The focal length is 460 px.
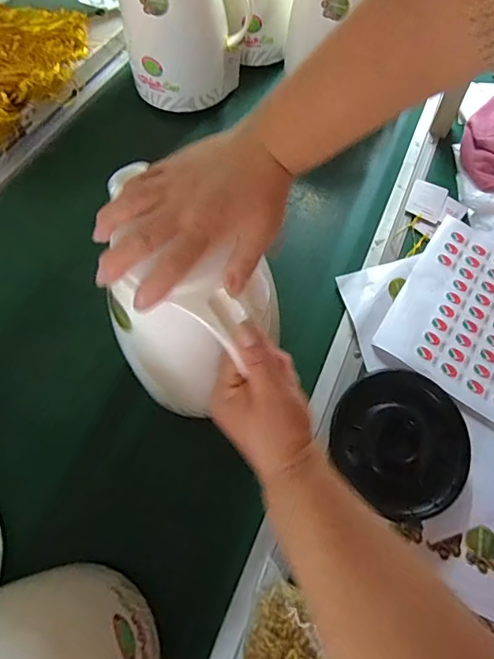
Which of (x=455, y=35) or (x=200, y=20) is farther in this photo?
(x=200, y=20)

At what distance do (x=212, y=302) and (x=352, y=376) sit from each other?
26.5 cm

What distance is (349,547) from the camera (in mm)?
318

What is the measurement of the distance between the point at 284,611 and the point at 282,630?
0.47 inches

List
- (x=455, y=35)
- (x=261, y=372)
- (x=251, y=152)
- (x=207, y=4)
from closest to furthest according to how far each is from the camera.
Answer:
(x=455, y=35) < (x=251, y=152) < (x=261, y=372) < (x=207, y=4)

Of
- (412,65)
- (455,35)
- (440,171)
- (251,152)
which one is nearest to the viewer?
(455,35)

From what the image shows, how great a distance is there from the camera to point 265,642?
428 mm

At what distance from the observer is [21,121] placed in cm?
66.1

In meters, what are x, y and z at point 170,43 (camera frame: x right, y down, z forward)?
(-0.111, -0.413, 0.606)

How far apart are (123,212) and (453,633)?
32.3 cm

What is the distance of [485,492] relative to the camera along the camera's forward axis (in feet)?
1.626

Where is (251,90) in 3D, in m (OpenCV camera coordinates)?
(0.007, -0.422, 0.741)

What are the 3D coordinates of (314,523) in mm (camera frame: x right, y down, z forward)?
(47, 117, 325)

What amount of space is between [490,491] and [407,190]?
1.286 feet

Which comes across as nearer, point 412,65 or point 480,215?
point 412,65

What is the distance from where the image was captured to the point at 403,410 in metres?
0.517

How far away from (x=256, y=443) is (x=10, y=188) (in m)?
0.569

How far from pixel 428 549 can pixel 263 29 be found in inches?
29.18

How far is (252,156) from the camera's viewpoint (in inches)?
11.82

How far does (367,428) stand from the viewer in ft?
1.696

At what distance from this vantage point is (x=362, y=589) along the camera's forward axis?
1.004 ft

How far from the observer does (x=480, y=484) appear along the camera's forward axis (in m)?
0.499

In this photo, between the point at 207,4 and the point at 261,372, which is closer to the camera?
the point at 261,372
